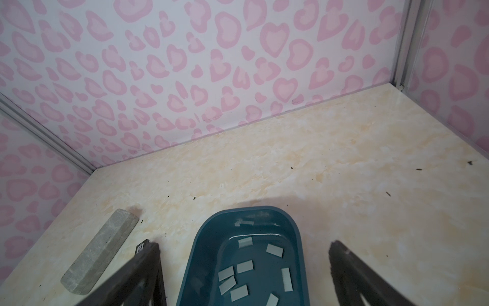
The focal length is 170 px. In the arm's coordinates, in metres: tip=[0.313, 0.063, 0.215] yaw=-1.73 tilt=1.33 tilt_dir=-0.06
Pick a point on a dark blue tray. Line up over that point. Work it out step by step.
Dark blue tray: at (204, 254)
Going straight down, the gripper lands: below the picture
Error right in the picture ≈ -0.127 m
Error up in the picture ≈ 0.069 m
Picture right, in the arm's axes = (cos(yaw), sin(yaw)) = (cos(-1.73), sin(-1.73)) = (-0.159, -0.987)
Picture up, in the arm's axes = (-sin(yaw), cos(yaw)) = (0.987, -0.159)
Move = error right × picture right + error up × picture up = -0.127 × (-0.159, -0.987) + 0.069 × (0.987, -0.159) = (0.088, 0.114) m
New position = tip + move = (0.313, 0.063) + (0.088, 0.114) = (0.401, 0.177) m
Distance to move = √(0.088² + 0.114²) = 0.144 m
Lined up already (within 0.02 m)? 0.144 ≥ 0.02, so no
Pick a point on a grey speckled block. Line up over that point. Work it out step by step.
Grey speckled block: at (102, 250)
Going straight down, the gripper lands: below the picture
Error right in the picture ≈ -0.391 m
Error up in the picture ≈ 0.112 m
Picture right, in the arm's axes = (cos(yaw), sin(yaw)) = (cos(-1.73), sin(-1.73)) = (-0.159, -0.987)
Picture up, in the arm's axes = (-sin(yaw), cos(yaw)) = (0.987, -0.159)
Move = error right × picture right + error up × picture up = -0.391 × (-0.159, -0.987) + 0.112 × (0.987, -0.159) = (0.173, 0.368) m
New position = tip + move = (0.313, 0.063) + (0.173, 0.368) = (0.486, 0.431) m
Distance to move = √(0.173² + 0.368²) = 0.407 m
Lined up already (within 0.02 m)? 0.407 ≥ 0.02, so no
